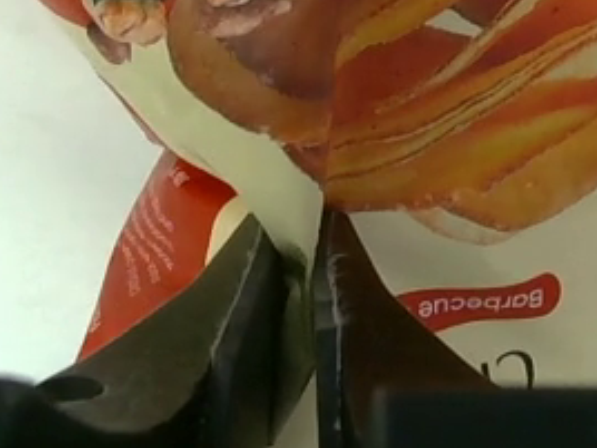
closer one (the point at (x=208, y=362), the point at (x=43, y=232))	the point at (x=208, y=362)
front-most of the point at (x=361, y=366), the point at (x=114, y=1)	the point at (x=361, y=366)
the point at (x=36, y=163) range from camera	28.9 centimeters
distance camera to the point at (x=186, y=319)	9.7 centimeters
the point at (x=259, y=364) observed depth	11.7 centimeters
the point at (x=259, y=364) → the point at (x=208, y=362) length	3.1 centimeters
